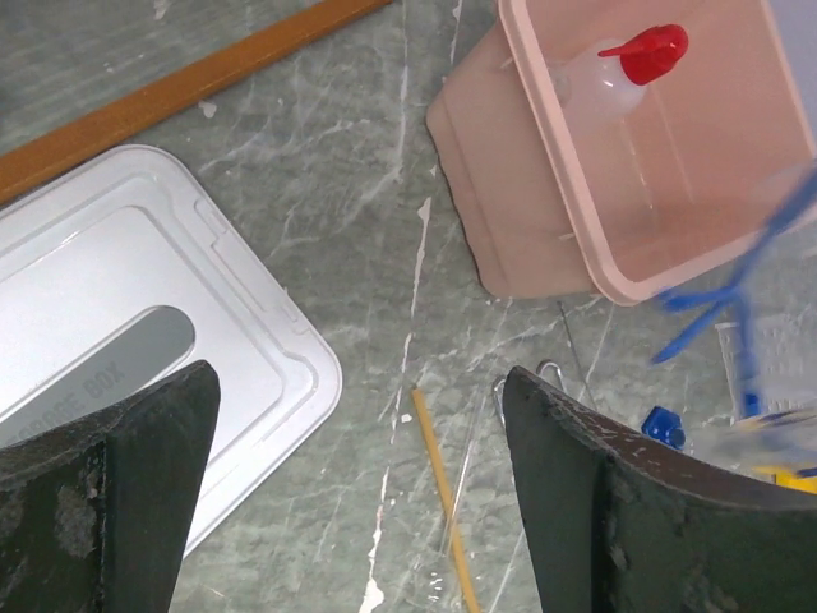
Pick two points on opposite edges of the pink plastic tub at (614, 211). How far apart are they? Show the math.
True size ≈ 31.4 cm
Edge pixels: (439, 151), (815, 151)
Size in the image = 815 - 439 = 376 px
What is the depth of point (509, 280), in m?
0.414
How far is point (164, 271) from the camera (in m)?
0.333
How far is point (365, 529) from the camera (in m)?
0.383
